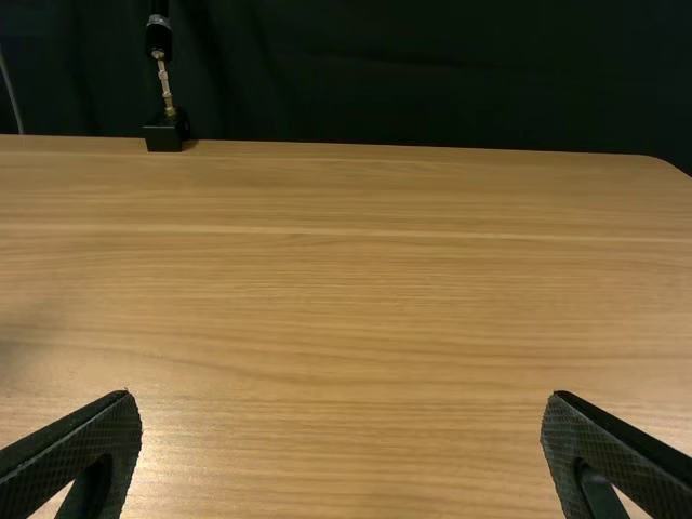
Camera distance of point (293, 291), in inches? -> 13.5 in.
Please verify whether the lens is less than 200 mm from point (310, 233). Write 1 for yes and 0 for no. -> 0
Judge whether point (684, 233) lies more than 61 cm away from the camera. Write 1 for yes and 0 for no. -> 0
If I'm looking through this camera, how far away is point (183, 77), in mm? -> 666 mm.
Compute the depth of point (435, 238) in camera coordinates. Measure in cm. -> 41.2 cm.
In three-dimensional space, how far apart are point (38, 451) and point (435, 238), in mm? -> 377 mm.
